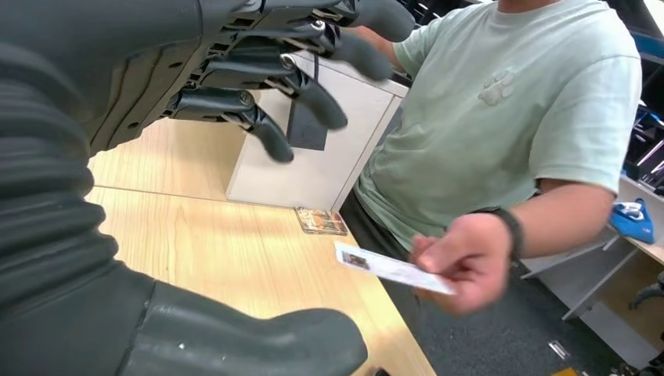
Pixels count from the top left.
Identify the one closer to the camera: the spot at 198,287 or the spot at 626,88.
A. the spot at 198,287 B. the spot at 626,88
A. the spot at 198,287
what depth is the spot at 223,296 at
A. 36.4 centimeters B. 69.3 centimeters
A. 36.4 centimeters
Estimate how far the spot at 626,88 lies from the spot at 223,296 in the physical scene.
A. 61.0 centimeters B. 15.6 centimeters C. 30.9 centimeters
A. 61.0 centimeters
